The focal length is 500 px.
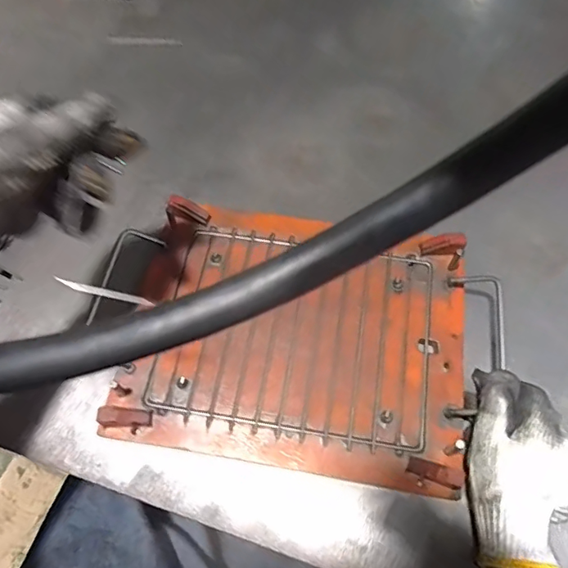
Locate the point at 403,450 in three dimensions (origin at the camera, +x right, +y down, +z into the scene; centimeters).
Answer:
(10.0, 13.9, 41.7)

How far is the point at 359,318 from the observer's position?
46.9cm

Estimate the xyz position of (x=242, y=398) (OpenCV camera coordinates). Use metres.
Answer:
(-0.036, 0.100, 0.437)

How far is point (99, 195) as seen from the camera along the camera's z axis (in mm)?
333

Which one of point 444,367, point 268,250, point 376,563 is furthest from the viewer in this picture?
point 268,250

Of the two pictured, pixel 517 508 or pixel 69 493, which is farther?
pixel 69 493

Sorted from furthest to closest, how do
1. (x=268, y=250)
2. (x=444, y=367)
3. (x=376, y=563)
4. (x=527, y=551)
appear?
(x=268, y=250), (x=444, y=367), (x=376, y=563), (x=527, y=551)

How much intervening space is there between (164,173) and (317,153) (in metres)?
0.173

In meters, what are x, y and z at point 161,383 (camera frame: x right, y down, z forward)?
(-0.109, 0.089, 0.444)

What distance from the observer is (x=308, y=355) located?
1.491 ft

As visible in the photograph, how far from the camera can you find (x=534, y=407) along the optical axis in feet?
1.228

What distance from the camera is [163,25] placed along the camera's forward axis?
676 mm

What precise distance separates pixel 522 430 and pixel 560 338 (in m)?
0.148

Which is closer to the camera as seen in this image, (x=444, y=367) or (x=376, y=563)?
(x=376, y=563)

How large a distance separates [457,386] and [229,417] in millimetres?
202

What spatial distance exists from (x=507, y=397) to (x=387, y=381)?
0.098m

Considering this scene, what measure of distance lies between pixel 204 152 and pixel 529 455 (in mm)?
438

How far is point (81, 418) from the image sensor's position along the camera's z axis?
44.5 centimetres

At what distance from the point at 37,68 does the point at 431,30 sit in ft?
1.721

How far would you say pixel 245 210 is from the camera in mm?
535

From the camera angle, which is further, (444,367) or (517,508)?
(444,367)

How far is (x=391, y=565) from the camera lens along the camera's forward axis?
1.283 feet

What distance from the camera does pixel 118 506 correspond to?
1.733ft
